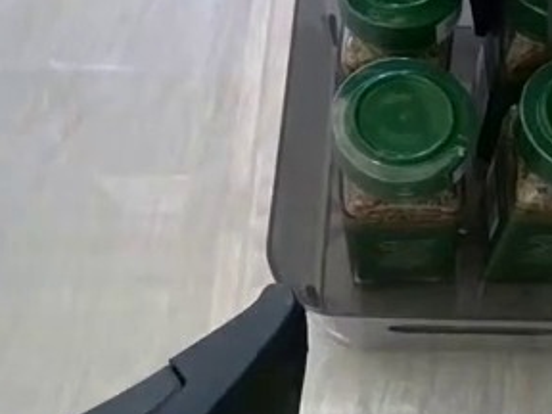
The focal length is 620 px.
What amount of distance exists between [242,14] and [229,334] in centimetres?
30.0

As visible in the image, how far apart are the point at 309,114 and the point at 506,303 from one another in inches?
4.40

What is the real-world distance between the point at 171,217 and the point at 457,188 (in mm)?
156

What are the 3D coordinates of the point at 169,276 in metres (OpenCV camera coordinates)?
(-0.047, 0.032, 0.296)

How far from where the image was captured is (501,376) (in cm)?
25.1

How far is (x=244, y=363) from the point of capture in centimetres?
7.6

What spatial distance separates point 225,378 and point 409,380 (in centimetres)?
20.3

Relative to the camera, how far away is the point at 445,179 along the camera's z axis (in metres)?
0.184

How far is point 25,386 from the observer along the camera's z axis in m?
0.285

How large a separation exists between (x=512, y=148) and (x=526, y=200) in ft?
0.060

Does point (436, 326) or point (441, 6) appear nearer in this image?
point (441, 6)

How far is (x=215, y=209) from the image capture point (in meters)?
0.307

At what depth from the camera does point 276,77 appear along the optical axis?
33.6 cm

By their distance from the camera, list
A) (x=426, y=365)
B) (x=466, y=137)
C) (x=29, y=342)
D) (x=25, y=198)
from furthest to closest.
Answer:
(x=25, y=198)
(x=29, y=342)
(x=426, y=365)
(x=466, y=137)

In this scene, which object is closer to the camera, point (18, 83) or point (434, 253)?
point (434, 253)

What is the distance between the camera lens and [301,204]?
0.795 ft

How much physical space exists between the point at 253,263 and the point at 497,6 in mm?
154

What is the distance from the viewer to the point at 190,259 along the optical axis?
0.979 ft

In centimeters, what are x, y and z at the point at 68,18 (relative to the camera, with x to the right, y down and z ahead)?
(-11.5, -10.6, 37.3)

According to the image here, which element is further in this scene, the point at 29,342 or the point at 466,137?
the point at 29,342

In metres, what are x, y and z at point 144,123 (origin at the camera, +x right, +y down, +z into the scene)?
(-0.065, -0.043, 0.335)

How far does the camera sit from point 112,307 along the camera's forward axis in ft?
0.966

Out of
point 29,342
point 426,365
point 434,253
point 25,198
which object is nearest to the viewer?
point 434,253
